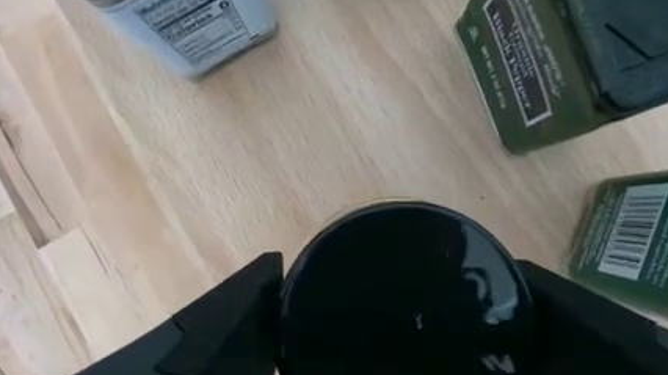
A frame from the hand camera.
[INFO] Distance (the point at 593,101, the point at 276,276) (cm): 8.4
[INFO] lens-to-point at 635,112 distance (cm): 11.4
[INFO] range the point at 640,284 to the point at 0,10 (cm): 41.3
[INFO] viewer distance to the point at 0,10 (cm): 35.8
